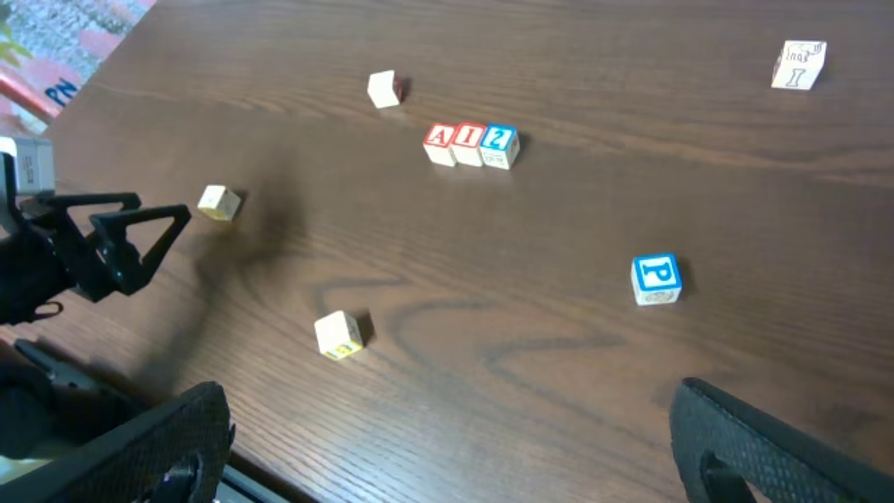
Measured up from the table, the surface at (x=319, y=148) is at 0.0 in.
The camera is 14.8 in above the table.
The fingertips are 11.0 in off the table.
